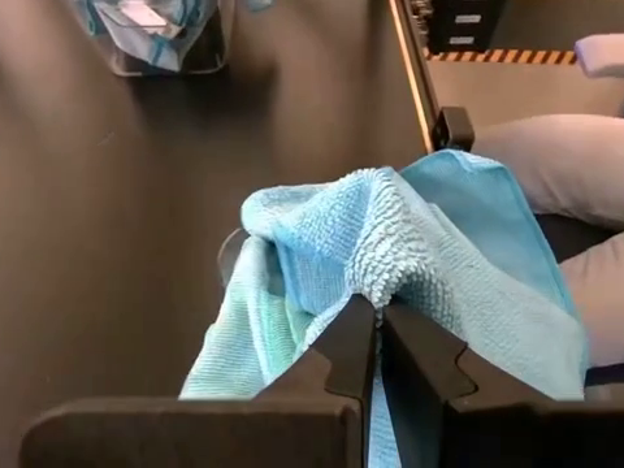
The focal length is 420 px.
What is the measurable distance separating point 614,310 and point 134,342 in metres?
0.592

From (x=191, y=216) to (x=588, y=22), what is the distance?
7.707ft

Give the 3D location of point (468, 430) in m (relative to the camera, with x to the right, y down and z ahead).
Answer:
(0.019, 0.024, 0.049)

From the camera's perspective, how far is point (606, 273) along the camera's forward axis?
22.68 inches

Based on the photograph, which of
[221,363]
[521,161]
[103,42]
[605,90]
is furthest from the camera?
[605,90]

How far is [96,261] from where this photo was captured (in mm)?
403

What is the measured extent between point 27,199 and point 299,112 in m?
0.299

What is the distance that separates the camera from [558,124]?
0.714 m

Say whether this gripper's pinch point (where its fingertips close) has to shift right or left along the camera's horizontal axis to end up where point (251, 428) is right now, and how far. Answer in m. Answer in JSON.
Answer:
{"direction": "left", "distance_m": 0.022}

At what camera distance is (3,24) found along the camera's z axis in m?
0.586

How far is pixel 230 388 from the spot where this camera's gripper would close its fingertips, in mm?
131

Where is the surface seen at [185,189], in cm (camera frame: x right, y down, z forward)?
(-13.0, -4.6, 44.3)

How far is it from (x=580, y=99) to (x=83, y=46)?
6.075ft

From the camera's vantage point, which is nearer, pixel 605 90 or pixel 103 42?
pixel 103 42

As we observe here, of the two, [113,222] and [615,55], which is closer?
[113,222]

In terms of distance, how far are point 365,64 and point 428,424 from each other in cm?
53.6

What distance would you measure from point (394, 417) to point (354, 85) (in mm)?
487

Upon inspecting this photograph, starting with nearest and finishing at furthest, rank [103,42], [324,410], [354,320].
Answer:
[324,410], [354,320], [103,42]

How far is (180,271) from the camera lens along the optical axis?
0.397m

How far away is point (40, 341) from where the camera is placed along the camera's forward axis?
36.7 cm

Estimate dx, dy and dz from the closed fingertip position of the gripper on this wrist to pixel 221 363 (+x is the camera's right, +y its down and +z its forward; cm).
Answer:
(-6.3, 4.6, 11.0)

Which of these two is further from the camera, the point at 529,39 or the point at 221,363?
the point at 529,39

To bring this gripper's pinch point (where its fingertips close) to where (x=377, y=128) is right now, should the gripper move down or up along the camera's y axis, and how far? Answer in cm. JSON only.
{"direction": "up", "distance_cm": 14.2}

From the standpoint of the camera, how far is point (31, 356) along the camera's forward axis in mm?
360

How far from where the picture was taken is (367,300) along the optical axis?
3.92 inches

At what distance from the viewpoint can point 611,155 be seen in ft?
2.170

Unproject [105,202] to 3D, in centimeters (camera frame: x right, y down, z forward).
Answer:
(-20.8, -3.2, 43.8)
